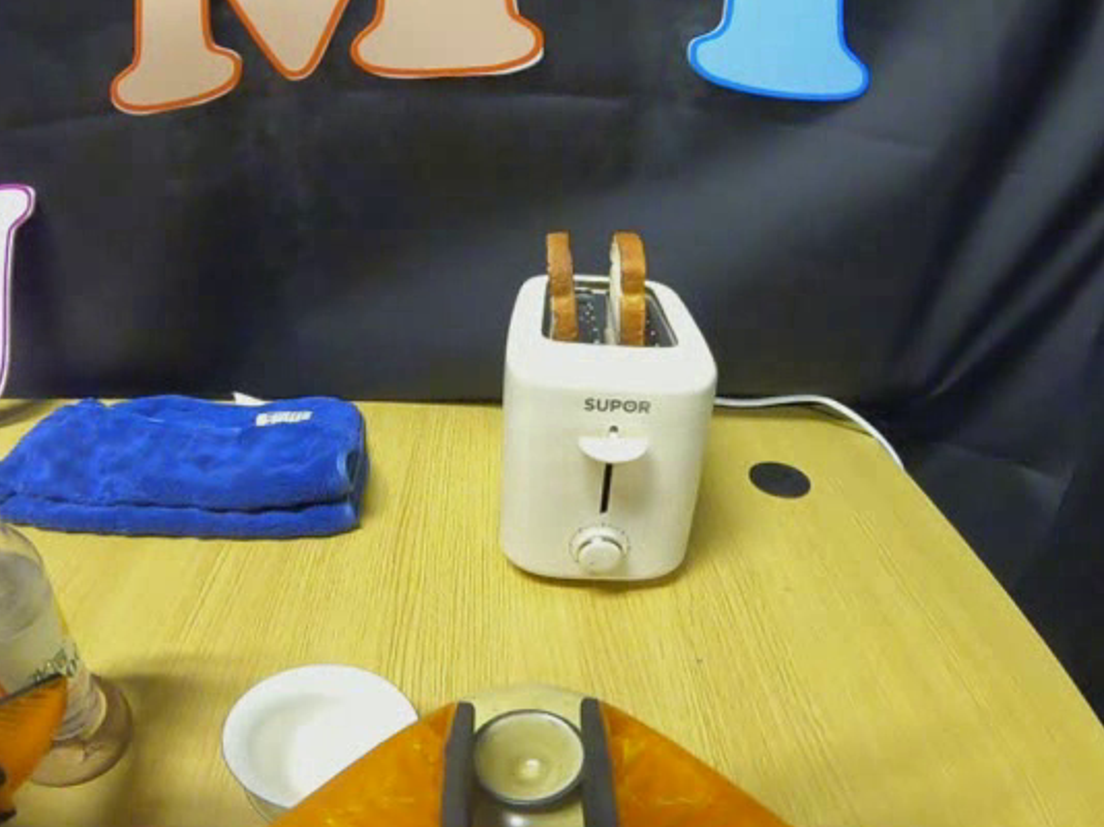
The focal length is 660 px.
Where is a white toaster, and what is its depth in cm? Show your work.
Position in the image: (606, 404)
Opposite edges: (504, 426), (706, 434)
Apparent size = √((706 − 504)² + (434 − 426)²) = 202 px
True size ≈ 11.8 cm
Distance = focal length × true size / apparent size = 660 × 11.8 / 202 = 38.6 cm
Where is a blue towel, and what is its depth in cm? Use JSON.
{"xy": [166, 466], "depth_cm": 47.8}
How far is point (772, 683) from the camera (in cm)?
34.8
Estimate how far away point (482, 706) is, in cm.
14.3
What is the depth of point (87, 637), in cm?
34.4
